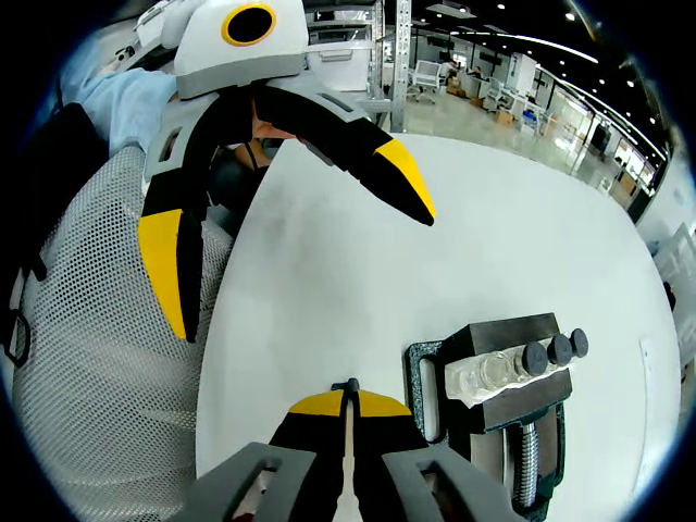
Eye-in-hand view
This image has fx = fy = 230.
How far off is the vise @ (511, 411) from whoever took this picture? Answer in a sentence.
I'd say 0.084 m.
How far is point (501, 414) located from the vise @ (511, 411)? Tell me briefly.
Around 0.007 m.
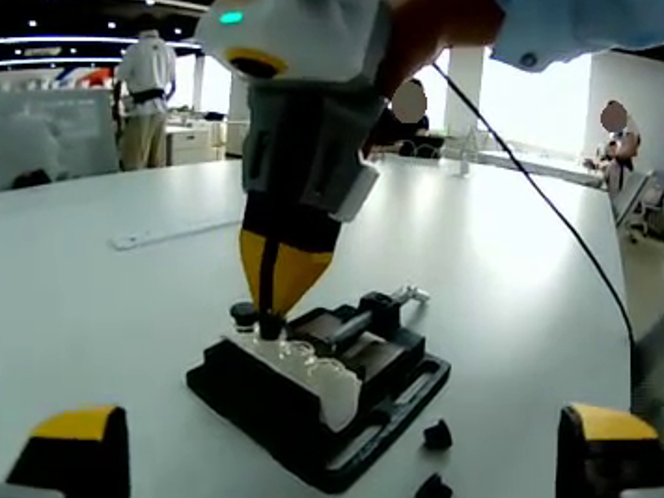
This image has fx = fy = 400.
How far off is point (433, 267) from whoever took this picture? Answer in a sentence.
I'd say 0.501 m.
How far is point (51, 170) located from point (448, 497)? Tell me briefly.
Around 1.179 m.
